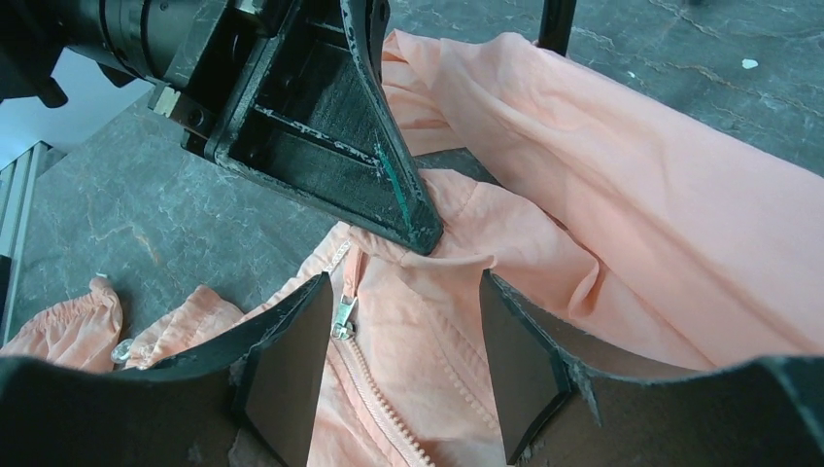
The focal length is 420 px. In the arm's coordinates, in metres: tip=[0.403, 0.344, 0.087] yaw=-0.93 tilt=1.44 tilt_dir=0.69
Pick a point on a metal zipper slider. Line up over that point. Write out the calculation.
Metal zipper slider: at (341, 328)
Where the gripper would land: (452, 333)
Offset right in the image ≈ -0.065 m
Offset up in the image ≈ 0.012 m
Image right, in the arm's axes = (cos(yaw), sin(yaw)) = (cos(-0.93), sin(-0.93)) = (0.598, -0.802)
Image up, in the arm's axes = (-sin(yaw), cos(yaw)) = (0.802, 0.598)
Move = offset right * image right + offset up * image up = -0.065 * (0.598, -0.802) + 0.012 * (0.802, 0.598) = (-0.029, 0.059) m
New position = tip + move = (0.403, 0.344) + (-0.029, 0.059) = (0.374, 0.403) m
Distance to move = sqrt((-0.029)^2 + 0.059^2) = 0.066 m
Lined up before the move (within 0.02 m)? 0.066 >= 0.02, so no
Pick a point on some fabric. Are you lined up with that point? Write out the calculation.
Fabric: at (647, 226)
Where the gripper would land: (452, 333)
Offset right in the image ≈ 0.085 m
Offset up in the image ≈ 0.017 m
Image right, in the arm's axes = (cos(yaw), sin(yaw)) = (cos(-0.93), sin(-0.93)) = (0.598, -0.802)
Image up, in the arm's axes = (-sin(yaw), cos(yaw)) = (0.802, 0.598)
Move = offset right * image right + offset up * image up = 0.085 * (0.598, -0.802) + 0.017 * (0.802, 0.598) = (0.064, -0.058) m
New position = tip + move = (0.403, 0.344) + (0.064, -0.058) = (0.467, 0.286) m
Distance to move = sqrt(0.064^2 + (-0.058)^2) = 0.086 m
Lined up (within 0.02 m)? 0.086 >= 0.02, so no
